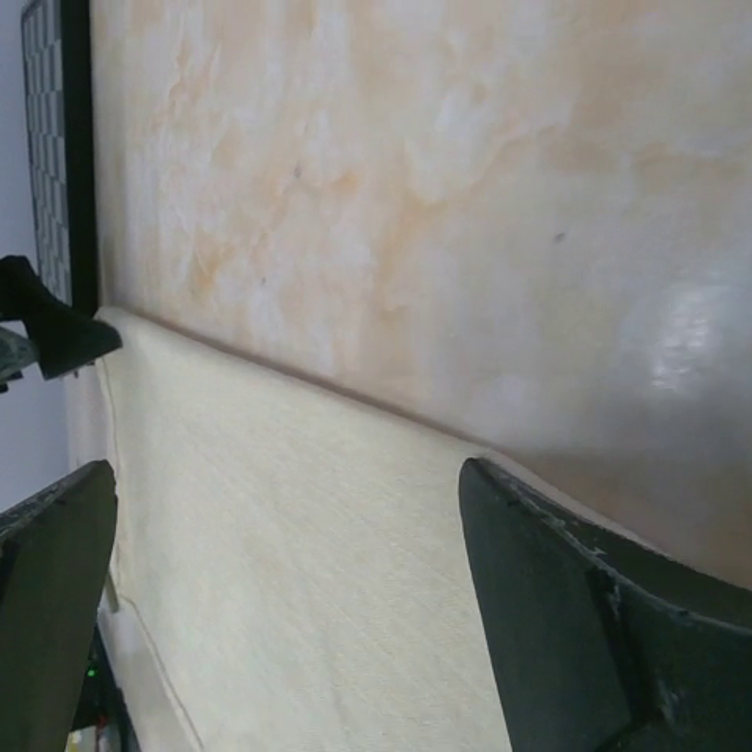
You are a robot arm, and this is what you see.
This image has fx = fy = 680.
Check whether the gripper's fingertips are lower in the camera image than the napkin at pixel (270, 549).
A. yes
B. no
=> B
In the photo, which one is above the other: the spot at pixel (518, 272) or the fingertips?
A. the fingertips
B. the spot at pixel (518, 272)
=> B
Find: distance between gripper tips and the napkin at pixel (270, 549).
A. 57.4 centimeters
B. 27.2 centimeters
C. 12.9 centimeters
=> C
